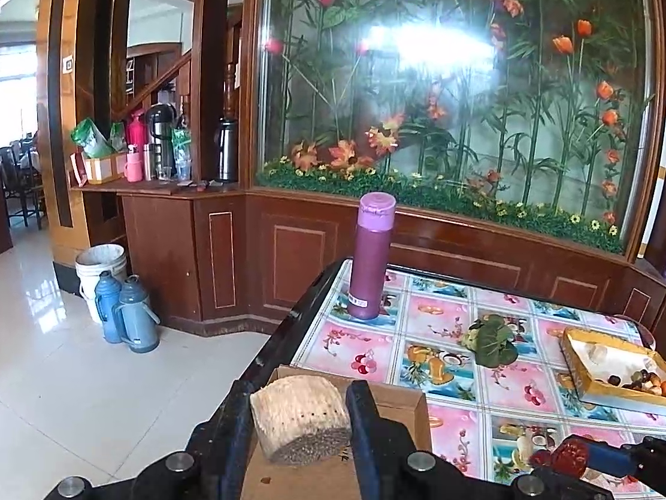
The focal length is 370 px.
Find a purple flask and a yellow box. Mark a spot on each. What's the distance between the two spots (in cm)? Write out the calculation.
Purple flask: pixel (377, 208), depth ≈ 57.6 cm
Yellow box: pixel (580, 338), depth ≈ 58.9 cm
Gap across the image ≈ 50.0 cm
Depth gap = 58.9 − 57.6 = 1.3 cm
Straight-line distance = √(gap across the image² + depth gap²) = √(50.0² + 1.3²) = 50.0 cm
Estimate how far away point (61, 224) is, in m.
1.885
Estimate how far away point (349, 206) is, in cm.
144.9
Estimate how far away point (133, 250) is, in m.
1.708
